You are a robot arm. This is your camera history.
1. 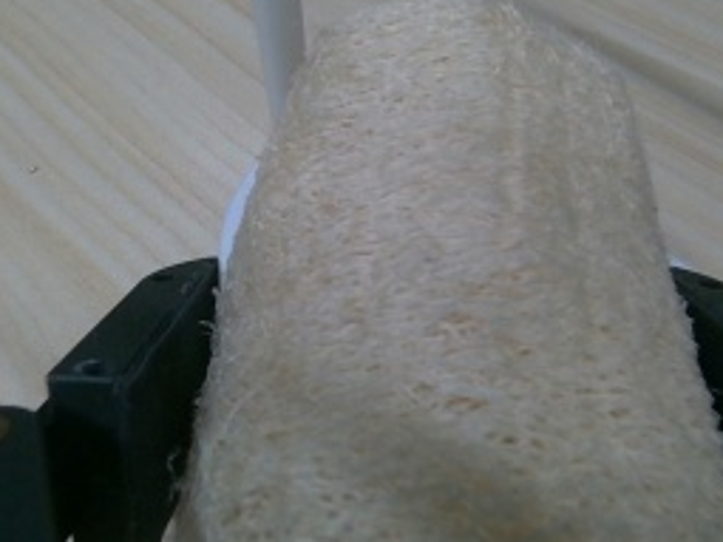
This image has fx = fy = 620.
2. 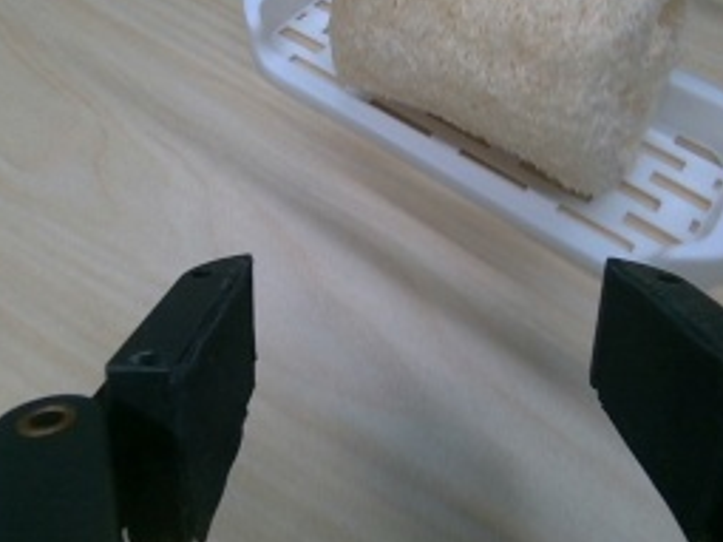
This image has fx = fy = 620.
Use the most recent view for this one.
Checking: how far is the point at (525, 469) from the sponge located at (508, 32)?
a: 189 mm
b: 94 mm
b
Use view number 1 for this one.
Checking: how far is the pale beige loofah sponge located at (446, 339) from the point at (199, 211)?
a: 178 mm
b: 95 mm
b
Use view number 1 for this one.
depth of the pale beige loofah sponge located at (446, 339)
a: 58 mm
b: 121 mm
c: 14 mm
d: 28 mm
a
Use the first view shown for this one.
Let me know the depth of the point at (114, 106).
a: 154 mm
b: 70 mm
a
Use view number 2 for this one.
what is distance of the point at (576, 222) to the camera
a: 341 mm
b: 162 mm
b
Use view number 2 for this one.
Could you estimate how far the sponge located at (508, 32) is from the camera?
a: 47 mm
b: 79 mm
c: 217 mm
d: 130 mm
d
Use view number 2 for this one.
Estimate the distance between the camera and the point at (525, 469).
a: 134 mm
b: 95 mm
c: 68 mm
a
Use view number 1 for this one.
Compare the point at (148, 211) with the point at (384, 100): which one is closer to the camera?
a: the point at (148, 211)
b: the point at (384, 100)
b
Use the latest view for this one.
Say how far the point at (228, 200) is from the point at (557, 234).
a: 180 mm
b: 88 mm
b
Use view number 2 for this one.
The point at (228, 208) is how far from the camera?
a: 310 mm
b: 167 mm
b
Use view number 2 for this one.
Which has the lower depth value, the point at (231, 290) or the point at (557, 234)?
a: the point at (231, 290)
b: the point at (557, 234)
a
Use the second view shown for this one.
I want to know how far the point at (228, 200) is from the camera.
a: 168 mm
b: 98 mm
a
